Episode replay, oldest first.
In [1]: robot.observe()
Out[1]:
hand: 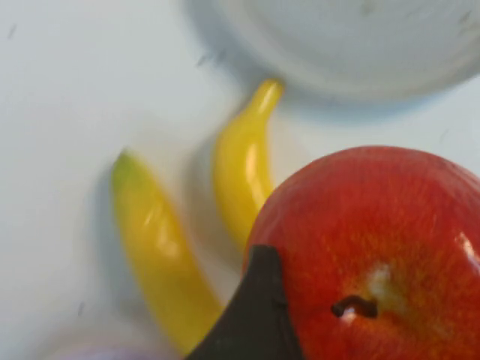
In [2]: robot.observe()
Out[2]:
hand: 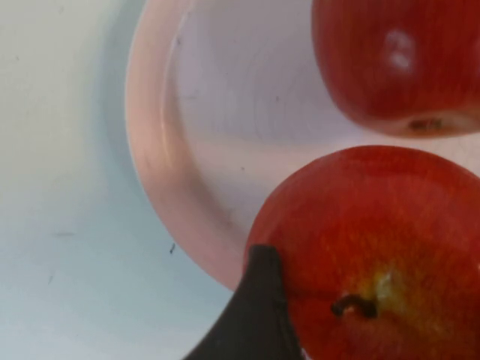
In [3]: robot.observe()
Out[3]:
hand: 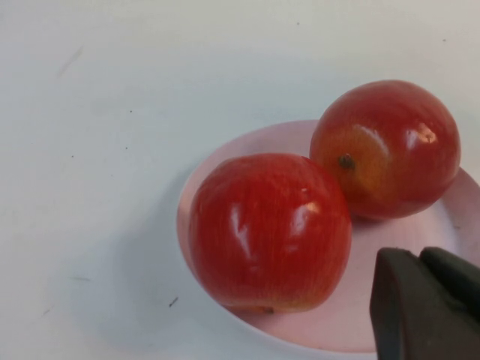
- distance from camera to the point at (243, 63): 44.7 cm
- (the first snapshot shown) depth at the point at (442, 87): 24.4 cm
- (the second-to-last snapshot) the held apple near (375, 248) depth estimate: 9.7 cm
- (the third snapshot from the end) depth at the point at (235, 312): 7.9 cm
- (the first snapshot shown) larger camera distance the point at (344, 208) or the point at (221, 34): The point at (221, 34)
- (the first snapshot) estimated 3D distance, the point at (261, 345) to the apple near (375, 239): 4.1 cm
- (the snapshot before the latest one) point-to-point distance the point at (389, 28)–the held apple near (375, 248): 6.6 cm
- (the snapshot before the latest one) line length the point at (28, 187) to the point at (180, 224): 8.5 cm
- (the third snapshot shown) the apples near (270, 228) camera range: 19.1 cm
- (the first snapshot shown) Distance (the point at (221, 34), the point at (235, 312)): 22.0 cm
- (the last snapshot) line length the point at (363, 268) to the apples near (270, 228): 9.7 cm
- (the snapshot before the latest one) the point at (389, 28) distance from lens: 12.7 cm
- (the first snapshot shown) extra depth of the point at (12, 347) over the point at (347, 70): 4.0 cm
